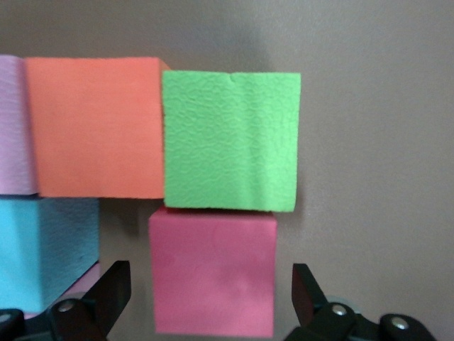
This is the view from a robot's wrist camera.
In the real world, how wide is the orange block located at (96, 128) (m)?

0.058 m

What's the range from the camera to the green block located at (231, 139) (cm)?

11.9 cm

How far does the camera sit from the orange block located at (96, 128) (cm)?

11.9 cm

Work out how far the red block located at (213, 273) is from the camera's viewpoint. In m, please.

0.130 m

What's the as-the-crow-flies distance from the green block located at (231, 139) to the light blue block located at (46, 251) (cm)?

10.8 cm

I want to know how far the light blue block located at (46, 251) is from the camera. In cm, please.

13.6 cm

